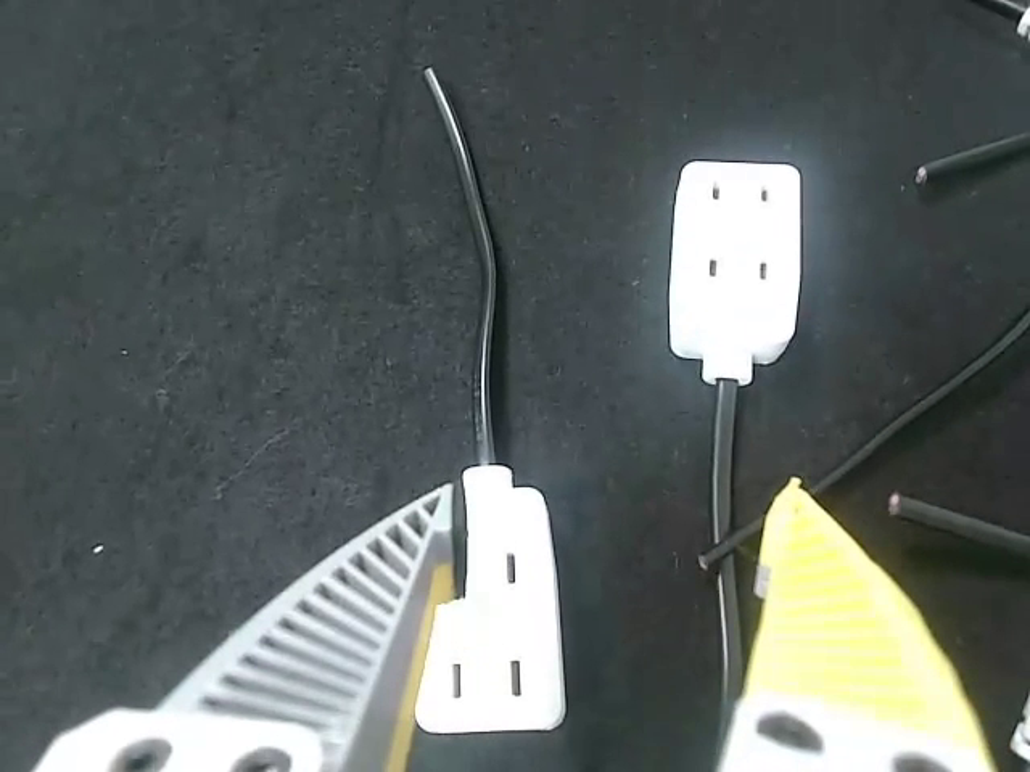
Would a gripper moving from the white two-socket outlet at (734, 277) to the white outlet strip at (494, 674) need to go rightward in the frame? no
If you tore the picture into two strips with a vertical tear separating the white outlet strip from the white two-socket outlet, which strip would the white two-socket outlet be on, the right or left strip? right
